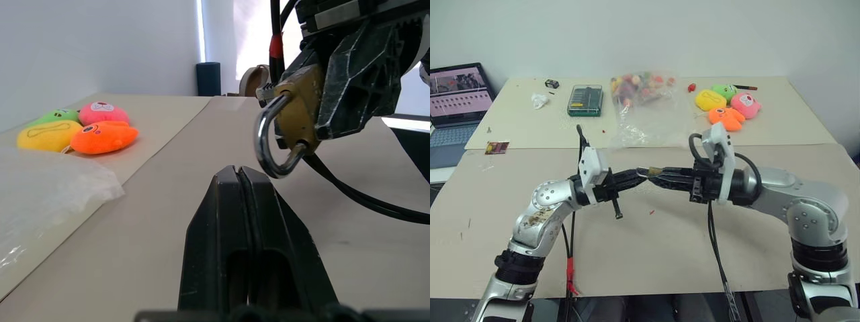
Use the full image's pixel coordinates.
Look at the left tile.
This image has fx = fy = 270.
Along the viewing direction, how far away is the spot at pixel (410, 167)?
0.351 metres
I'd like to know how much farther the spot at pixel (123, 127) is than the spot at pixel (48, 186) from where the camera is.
0.182 metres
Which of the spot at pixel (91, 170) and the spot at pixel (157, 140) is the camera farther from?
the spot at pixel (157, 140)
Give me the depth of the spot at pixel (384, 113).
0.119 metres
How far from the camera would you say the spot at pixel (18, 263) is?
0.212 metres
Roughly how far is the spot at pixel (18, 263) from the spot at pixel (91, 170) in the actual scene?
0.124 metres
